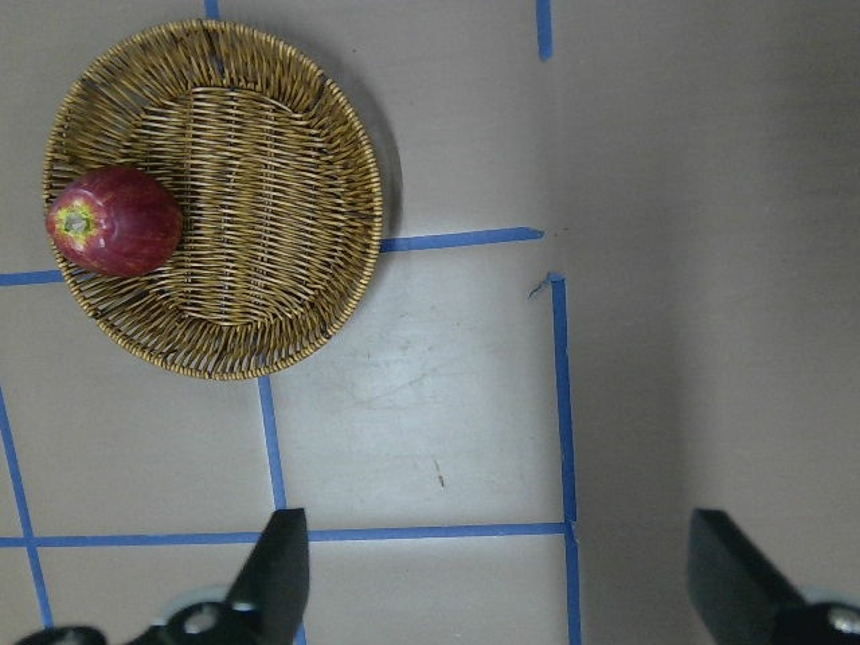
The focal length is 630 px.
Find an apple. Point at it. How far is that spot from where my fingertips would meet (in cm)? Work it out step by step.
Where the fingertips would meet: at (486, 474), depth ~ 15.9 cm
Apple: at (114, 222), depth ~ 40.6 cm
Forward = object depth - fingertip depth = 40.6 - 15.9 = 24.7 cm
Right of the fingertips ~ -22.3 cm
Down from the fingertips ~ -10.3 cm
Total distance = sqrt(forward**2 + right**2 + down**2) = sqrt(24.7**2 + (-22.3)**2 + (-10.3)**2) = 34.8 cm
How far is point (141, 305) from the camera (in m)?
0.48
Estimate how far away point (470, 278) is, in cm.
47.1
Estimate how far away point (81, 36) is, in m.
0.47
